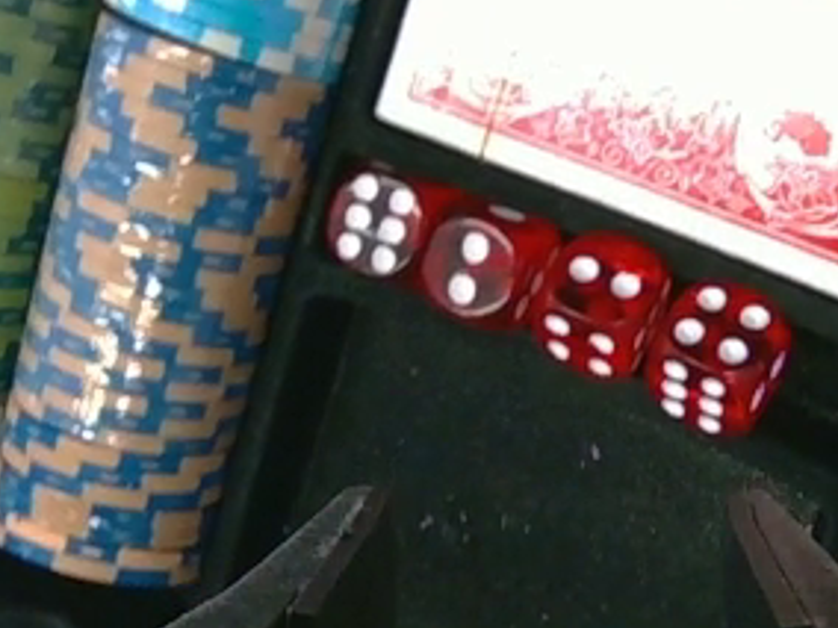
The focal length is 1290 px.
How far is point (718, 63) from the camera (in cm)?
19.5
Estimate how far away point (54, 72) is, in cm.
21.3
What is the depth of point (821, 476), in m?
0.203
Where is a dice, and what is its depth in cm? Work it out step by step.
Location: (718, 355)
Endpoints: (684, 420), (749, 291)
Size in the image = sqrt((749 - 684)**2 + (420 - 291)**2) = 144 px
True size ~ 2.3 cm
Depth = focal length * true size / size in the image = 1290 * 2.3 / 144 = 20.6 cm
